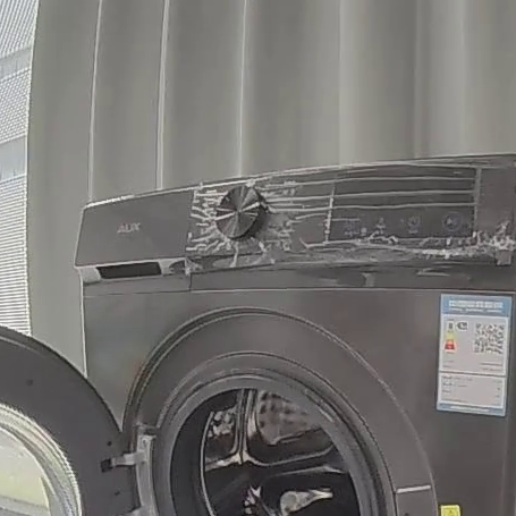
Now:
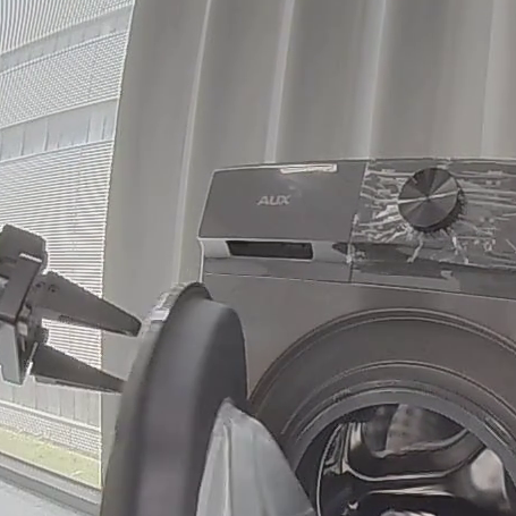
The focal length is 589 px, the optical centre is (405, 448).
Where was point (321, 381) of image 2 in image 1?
[180, 379]
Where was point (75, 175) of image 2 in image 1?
[2, 209]
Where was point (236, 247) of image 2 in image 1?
[104, 272]
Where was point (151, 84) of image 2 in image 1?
[52, 124]
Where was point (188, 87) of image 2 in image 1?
[85, 124]
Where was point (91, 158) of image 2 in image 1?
[13, 192]
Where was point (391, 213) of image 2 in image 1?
[214, 229]
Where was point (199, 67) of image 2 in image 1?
[91, 105]
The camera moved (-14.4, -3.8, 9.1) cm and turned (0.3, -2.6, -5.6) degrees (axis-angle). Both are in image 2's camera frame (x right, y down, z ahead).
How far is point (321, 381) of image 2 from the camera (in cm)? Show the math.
Match in image 1: (180, 379)
Lens distortion: too large to triangulate
Estimated depth ≈ 60.5 cm
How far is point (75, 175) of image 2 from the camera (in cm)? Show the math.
Match in image 1: (2, 209)
Lens distortion: too large to triangulate
Estimated depth ≈ 156.7 cm
